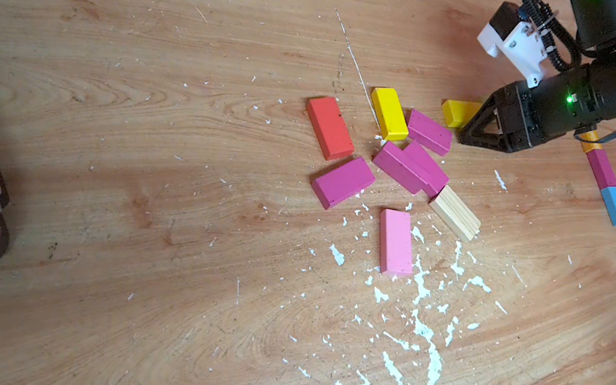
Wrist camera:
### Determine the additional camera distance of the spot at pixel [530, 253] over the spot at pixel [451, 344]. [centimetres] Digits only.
6.9

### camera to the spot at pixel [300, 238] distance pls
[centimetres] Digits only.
33.2

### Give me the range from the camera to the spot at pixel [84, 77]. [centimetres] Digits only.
33.4

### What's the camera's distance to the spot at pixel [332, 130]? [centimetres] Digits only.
36.8

